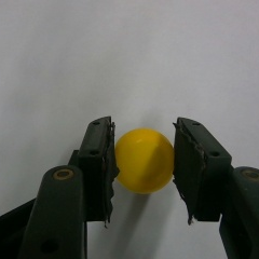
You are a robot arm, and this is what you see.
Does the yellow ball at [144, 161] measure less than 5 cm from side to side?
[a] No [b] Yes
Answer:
b
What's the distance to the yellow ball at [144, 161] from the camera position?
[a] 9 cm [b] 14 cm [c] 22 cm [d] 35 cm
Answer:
a
